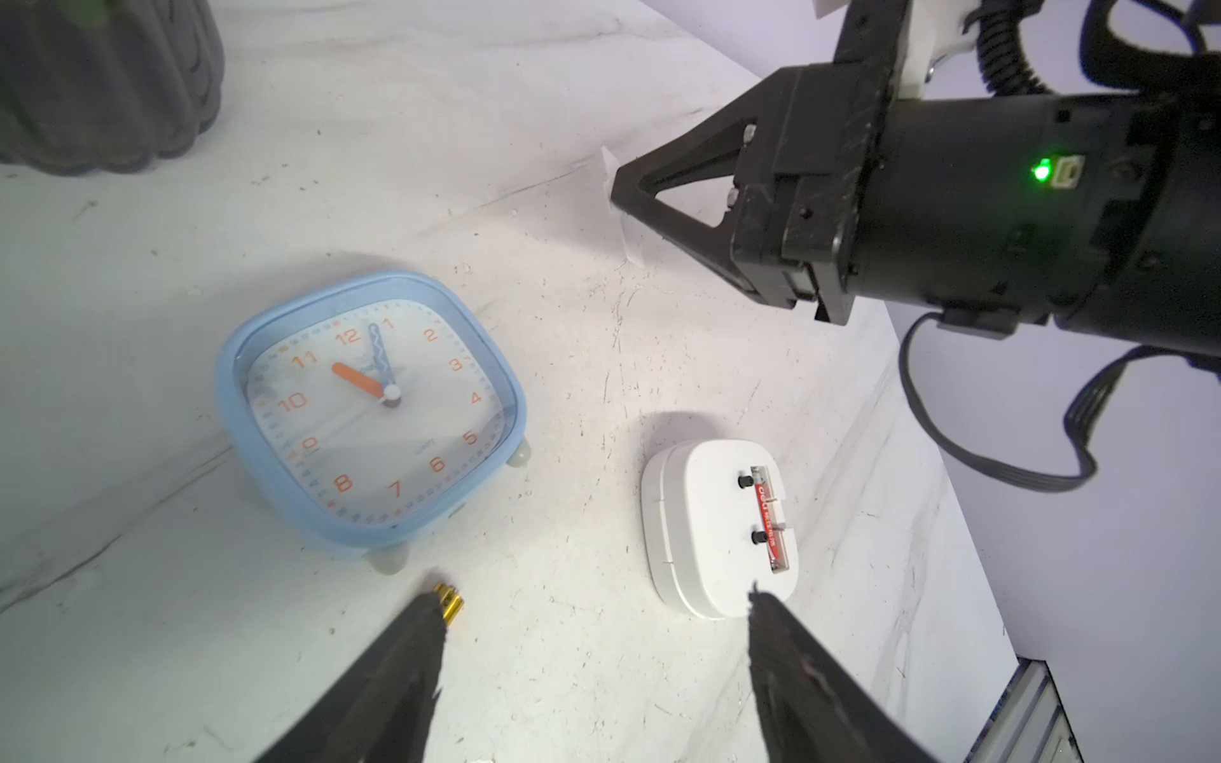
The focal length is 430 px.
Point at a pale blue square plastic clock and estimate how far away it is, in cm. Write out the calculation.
Position in the image: (374, 413)
Edges: (299, 299), (443, 516)
Apparent size = sqrt((443 - 299)**2 + (516 - 299)**2) = 260 px
Actual size ~ 9.0 cm
Depth = focal length * actual size / apparent size = 430 * 9.0 / 260 = 14.9 cm
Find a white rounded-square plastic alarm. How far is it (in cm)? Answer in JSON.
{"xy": [708, 529], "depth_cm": 22.9}
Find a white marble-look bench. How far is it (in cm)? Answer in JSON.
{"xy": [595, 316], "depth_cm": 28.2}
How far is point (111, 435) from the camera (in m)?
0.144
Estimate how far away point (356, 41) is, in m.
0.242
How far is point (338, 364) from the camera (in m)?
0.158
